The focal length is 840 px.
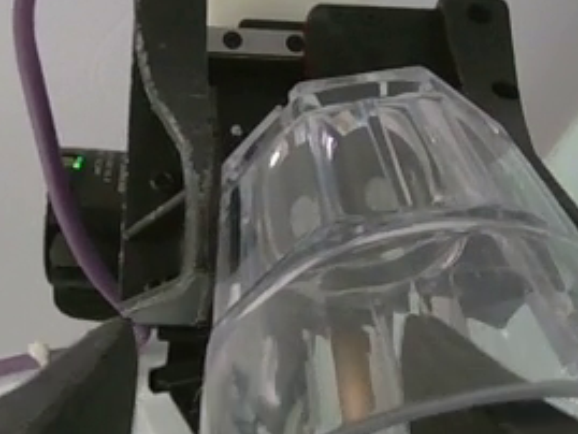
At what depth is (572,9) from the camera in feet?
2.278

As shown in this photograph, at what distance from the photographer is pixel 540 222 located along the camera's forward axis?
133 mm

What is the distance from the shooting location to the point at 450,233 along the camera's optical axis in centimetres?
12.9

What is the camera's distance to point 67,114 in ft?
2.212

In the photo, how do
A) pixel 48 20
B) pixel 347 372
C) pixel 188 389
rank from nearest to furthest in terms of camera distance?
pixel 347 372, pixel 188 389, pixel 48 20

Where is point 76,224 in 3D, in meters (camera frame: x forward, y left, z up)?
(0.303, 0.077, -0.003)

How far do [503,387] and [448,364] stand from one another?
1.1 cm

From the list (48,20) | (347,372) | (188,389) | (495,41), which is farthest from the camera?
(48,20)

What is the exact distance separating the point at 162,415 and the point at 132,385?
0.770 ft

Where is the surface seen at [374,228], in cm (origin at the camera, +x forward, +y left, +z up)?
(13.3, -1.3, -0.2)

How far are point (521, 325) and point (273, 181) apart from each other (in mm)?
61

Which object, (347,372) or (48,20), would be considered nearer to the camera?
(347,372)

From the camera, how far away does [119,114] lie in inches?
26.85

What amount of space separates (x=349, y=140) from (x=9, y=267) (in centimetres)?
62.6

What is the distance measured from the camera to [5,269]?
724 mm

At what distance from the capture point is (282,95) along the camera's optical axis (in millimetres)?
272

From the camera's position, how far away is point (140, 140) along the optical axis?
0.800ft

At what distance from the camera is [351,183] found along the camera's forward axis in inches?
5.72

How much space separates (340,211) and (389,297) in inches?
0.85

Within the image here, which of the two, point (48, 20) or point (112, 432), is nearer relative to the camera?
point (112, 432)

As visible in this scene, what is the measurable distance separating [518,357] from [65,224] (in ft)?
0.732

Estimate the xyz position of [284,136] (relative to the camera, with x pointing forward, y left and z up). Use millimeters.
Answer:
(167, 1, 16)
